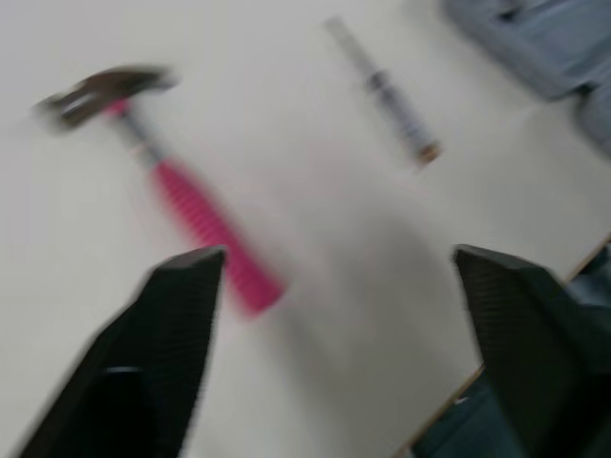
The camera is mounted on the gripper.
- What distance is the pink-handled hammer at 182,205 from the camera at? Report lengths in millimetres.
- The pink-handled hammer at 182,205 sits about 201 mm away.
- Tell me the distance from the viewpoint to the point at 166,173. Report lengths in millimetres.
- It's roughly 207 mm from the lens.
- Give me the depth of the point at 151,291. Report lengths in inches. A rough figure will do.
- The camera is 3 in from the point at 151,291.
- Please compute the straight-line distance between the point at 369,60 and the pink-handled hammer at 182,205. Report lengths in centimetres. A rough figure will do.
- approx 16 cm
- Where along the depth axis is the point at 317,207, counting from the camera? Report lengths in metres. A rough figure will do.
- 0.22 m.
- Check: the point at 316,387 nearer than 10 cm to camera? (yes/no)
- No
